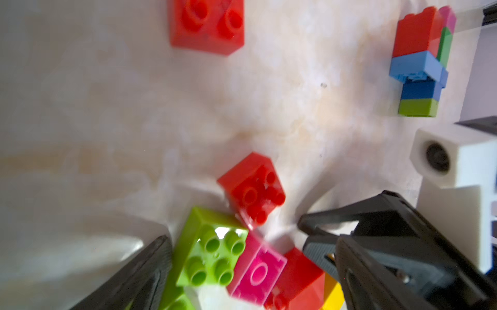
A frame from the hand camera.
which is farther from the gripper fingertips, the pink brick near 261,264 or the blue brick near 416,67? The blue brick.
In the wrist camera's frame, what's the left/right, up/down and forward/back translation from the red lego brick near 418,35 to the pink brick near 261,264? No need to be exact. 7 inches left, 8 inches down and 3 inches back.
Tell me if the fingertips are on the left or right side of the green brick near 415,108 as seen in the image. Left.
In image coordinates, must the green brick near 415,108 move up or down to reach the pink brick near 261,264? Down.
